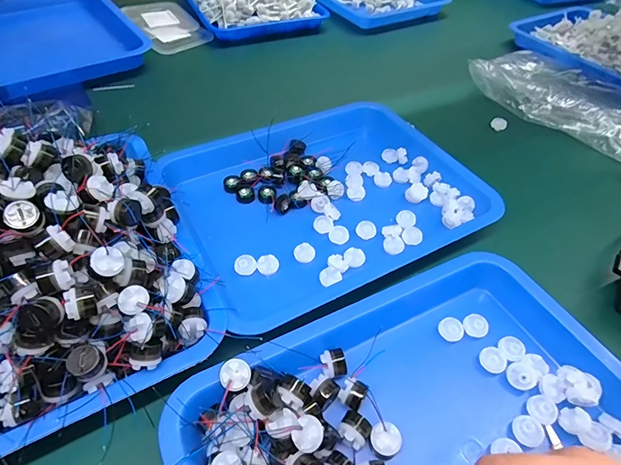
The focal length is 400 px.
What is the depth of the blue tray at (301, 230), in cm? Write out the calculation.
Edges: (226, 319), (503, 199)
Real size ~ 34.3 cm
Size in pixels = sqrt((503 - 226)**2 + (319 - 199)**2) = 302 px
Depth = focal length * real size / size in pixels = 400 * 34.3 / 302 = 45.4 cm
